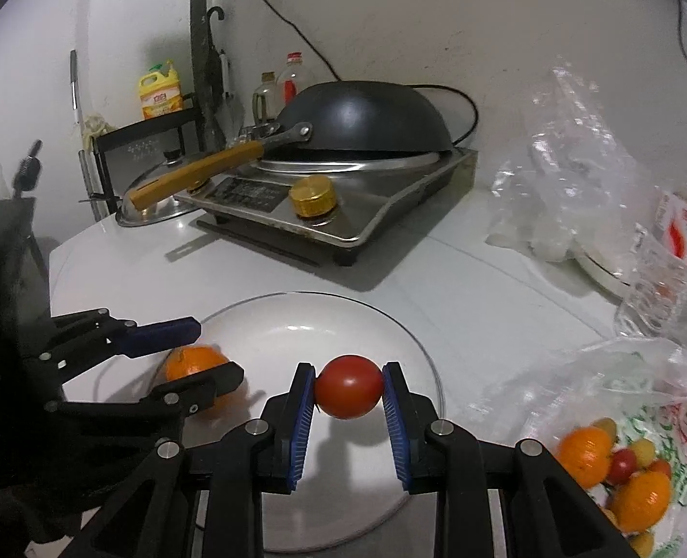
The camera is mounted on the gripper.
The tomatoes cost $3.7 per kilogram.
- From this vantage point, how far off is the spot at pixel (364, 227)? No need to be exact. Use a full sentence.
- As far as I can tell, the spot at pixel (364, 227) is 9in from the camera.
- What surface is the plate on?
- A white tabletop
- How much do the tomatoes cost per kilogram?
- The tomatoes cost $3.7 per kilogram.
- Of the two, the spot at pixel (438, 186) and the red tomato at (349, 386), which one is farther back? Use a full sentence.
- Checking the spot at pixel (438, 186) against the red tomato at (349, 386), the farther from the camera turns out to be the spot at pixel (438, 186).
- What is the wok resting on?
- The wok is on top of the silver cooker.
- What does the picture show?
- Black robot grippers work over a white plate, one holding a small red tomato, with a wok on a cooker behind and bagged fruit to the right.
